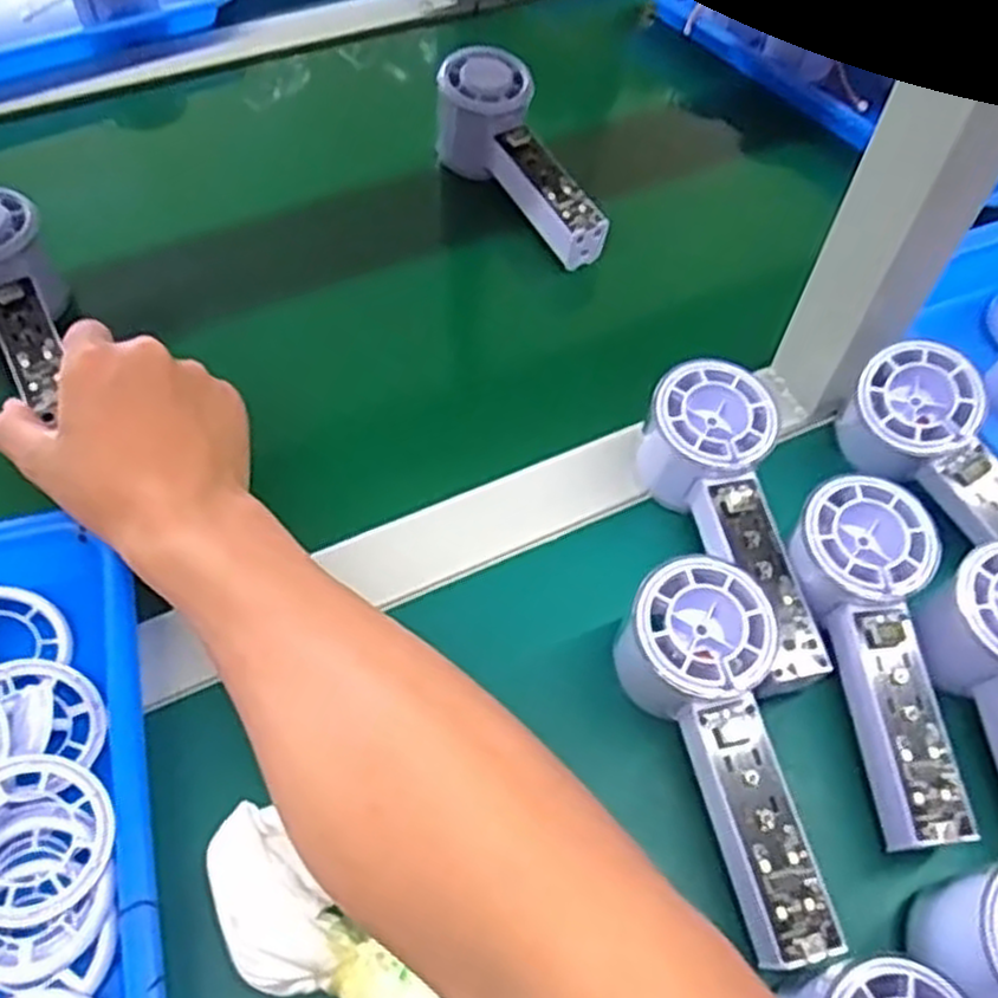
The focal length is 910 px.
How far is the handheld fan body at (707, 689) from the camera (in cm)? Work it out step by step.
Opposite edges: (684, 555), (775, 972)
Real span ≈ 16.8 cm
Apparent span = √((775 − 684)² + (972 − 555)²) = 427 px
Distance = focal length × real span ÷ apparent span = 910 × 16.8 ÷ 427 = 35.8 cm
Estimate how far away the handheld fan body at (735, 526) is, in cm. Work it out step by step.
Opposite edges: (690, 359), (761, 697)
Real span ≈ 16.1 cm
Apparent span = √((761 − 690)² + (697 − 359)²) = 345 px
Distance = focal length × real span ÷ apparent span = 910 × 16.1 ÷ 345 = 42.5 cm
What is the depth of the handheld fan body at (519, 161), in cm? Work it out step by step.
Opposite edges: (453, 51), (569, 272)
Real span ≈ 15.4 cm
Apparent span = √((569 − 453)² + (272 − 51)²) = 250 px
Distance = focal length × real span ÷ apparent span = 910 × 15.4 ÷ 250 = 56.1 cm
